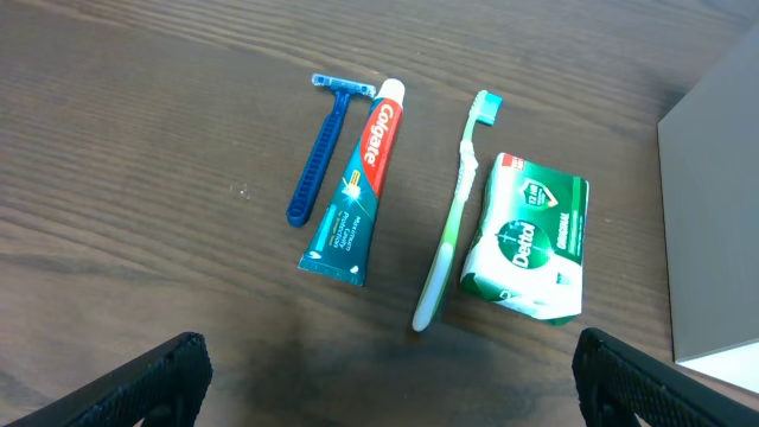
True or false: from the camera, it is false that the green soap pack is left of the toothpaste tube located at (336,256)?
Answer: true
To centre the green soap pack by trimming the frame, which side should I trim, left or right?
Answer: left
